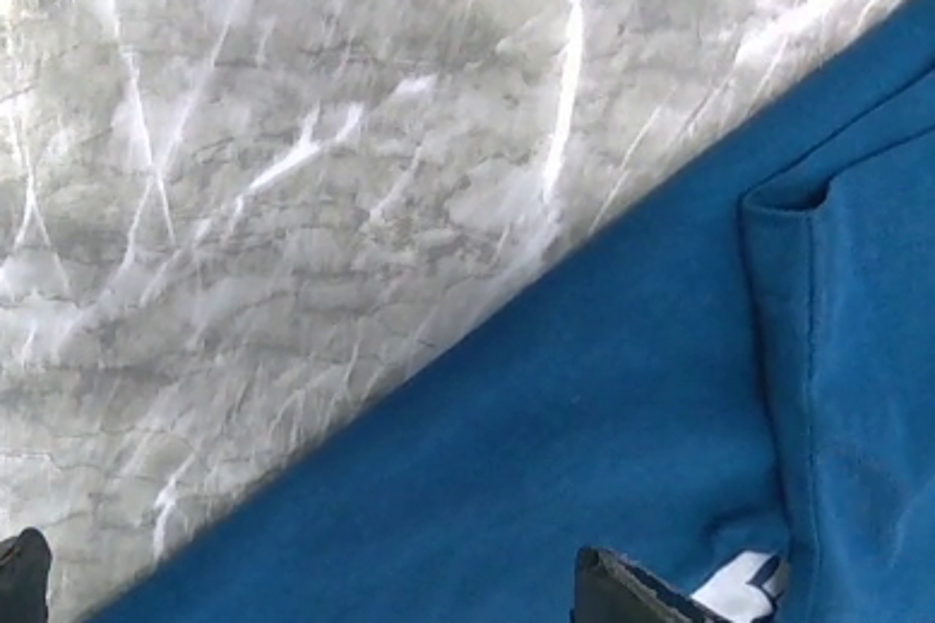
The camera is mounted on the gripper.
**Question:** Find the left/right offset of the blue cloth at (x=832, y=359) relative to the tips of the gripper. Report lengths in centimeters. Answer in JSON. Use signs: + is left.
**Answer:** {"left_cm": -11.5}

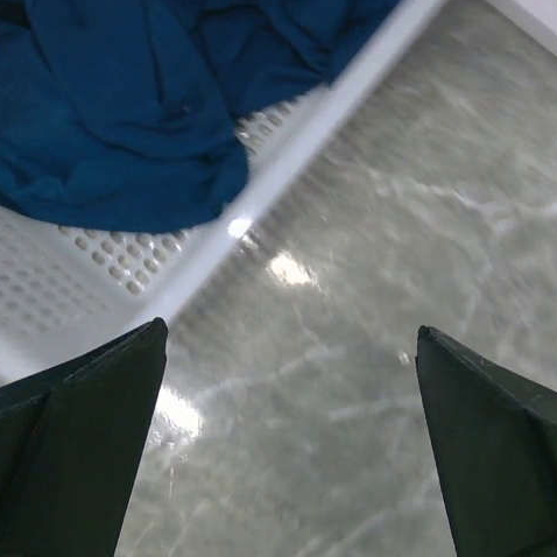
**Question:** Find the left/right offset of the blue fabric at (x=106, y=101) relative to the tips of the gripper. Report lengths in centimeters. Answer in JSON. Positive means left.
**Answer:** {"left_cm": 11.7}

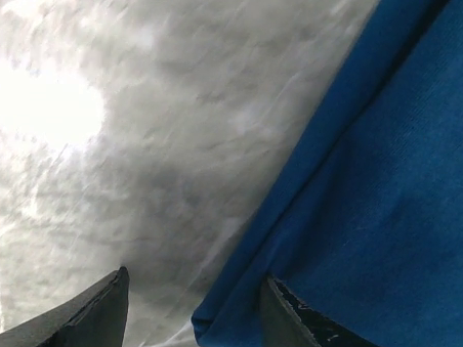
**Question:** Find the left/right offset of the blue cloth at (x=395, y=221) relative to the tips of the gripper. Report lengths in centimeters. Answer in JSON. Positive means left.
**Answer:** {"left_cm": -7.0}

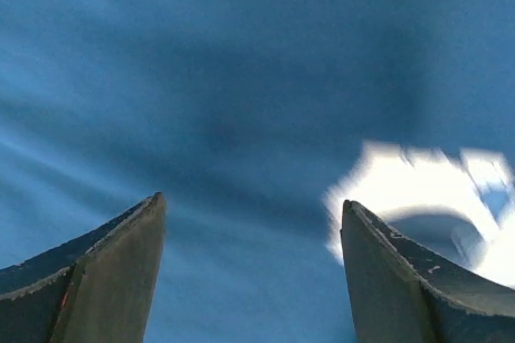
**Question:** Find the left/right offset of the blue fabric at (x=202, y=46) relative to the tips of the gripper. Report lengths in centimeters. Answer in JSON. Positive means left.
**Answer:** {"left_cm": 2.0}

